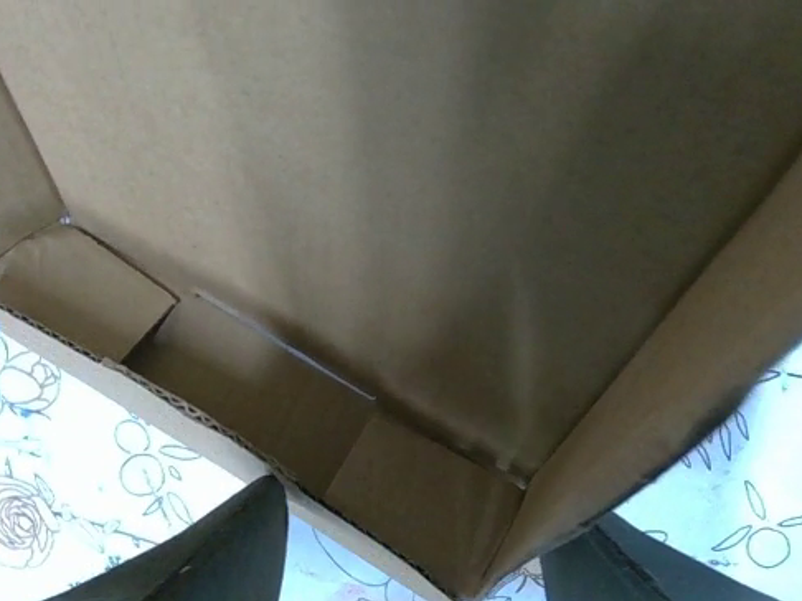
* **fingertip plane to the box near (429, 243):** 0.8 centimetres
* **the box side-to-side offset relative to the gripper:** 0.3 centimetres right
